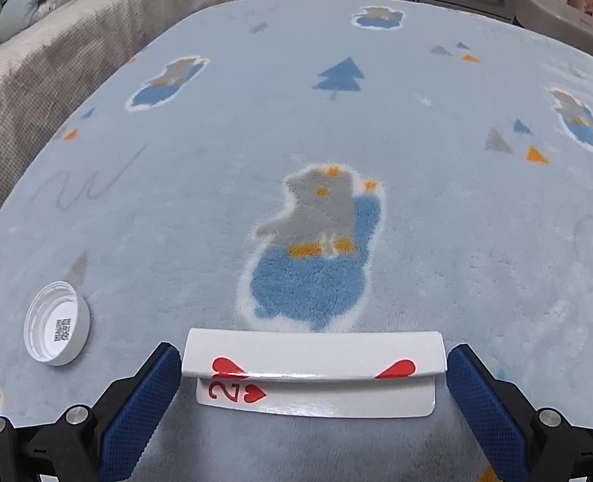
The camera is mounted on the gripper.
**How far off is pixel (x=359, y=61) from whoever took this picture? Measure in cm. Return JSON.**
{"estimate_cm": 23.0}

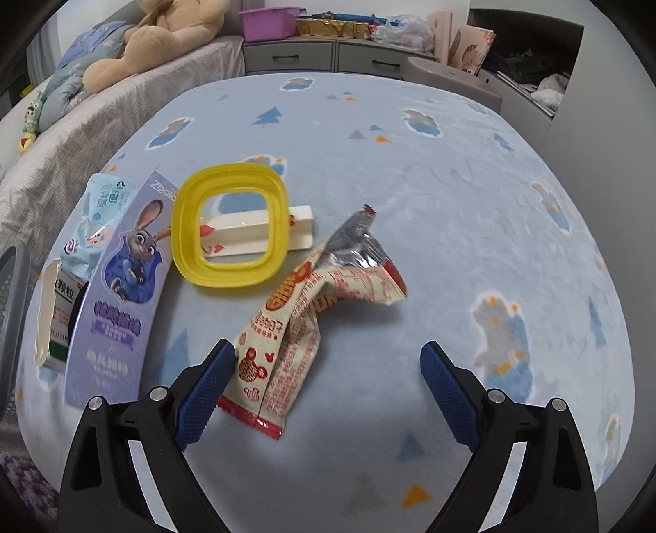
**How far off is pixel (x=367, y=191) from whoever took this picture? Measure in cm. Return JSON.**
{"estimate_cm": 19.2}

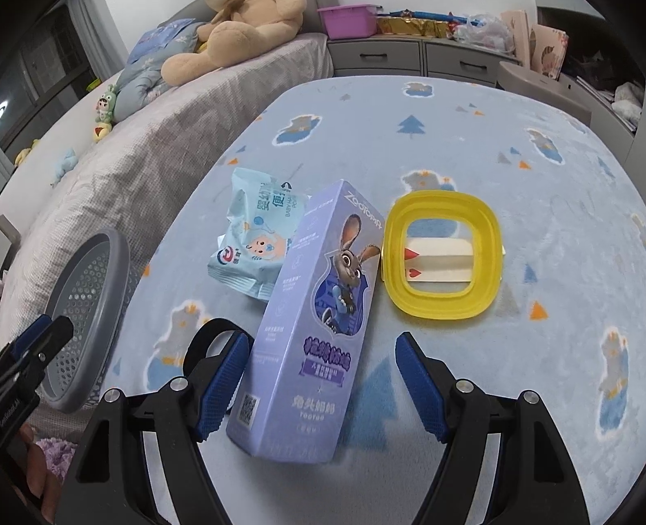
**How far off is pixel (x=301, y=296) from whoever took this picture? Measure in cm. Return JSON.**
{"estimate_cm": 10.7}

